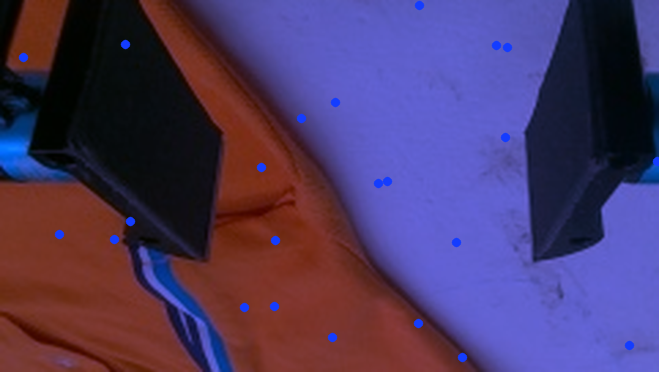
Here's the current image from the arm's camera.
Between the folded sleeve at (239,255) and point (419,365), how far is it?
0.108 m
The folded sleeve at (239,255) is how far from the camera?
0.214 m
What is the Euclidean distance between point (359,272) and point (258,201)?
0.044 m
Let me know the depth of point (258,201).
0.203 m
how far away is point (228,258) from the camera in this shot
0.215 m
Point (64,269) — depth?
0.259 m
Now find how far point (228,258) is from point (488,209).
0.092 m
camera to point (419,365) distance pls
0.269 m
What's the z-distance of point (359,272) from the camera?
0.214 m
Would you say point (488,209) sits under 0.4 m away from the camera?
yes
